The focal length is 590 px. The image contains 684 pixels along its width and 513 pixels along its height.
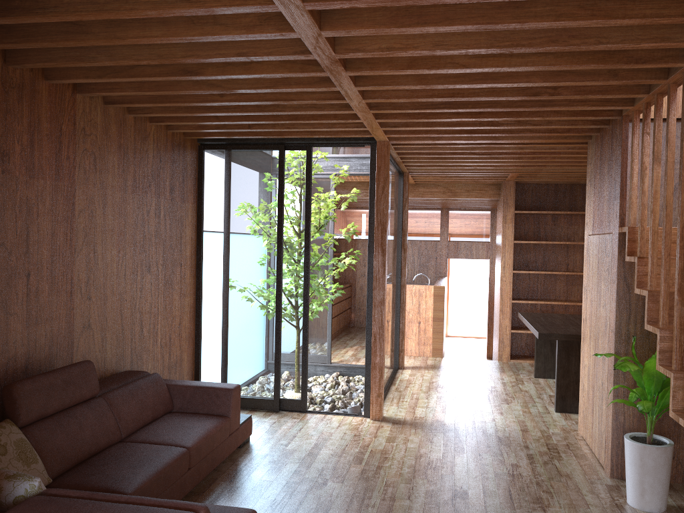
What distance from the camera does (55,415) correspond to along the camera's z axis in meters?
2.97

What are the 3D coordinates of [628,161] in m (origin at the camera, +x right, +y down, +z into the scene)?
(2.17, -0.77, 4.63)

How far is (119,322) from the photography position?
3.98 m

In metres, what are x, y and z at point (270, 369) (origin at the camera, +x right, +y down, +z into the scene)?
(-0.69, 0.93, 5.07)

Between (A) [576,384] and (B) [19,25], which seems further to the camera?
(A) [576,384]

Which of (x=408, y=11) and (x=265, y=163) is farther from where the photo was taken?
(x=265, y=163)

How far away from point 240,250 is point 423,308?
333 cm

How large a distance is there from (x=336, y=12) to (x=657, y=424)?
10.3ft

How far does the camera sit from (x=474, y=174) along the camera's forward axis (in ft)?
22.5

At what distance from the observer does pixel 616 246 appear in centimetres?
377

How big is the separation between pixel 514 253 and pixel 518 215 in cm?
51

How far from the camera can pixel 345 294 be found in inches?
383

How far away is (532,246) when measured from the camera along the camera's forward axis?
308 inches

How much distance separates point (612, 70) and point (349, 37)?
1361mm

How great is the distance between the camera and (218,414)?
391cm

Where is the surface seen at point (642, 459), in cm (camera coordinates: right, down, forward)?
(161, 111, 327)

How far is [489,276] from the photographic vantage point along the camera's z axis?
10.0 m

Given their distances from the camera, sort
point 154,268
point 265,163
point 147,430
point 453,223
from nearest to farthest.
point 147,430, point 154,268, point 265,163, point 453,223

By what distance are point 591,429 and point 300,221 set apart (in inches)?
109

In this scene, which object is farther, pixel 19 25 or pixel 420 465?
pixel 420 465

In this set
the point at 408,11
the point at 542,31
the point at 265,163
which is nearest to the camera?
the point at 408,11

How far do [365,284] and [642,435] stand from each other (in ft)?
23.2

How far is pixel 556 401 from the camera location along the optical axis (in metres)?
5.24
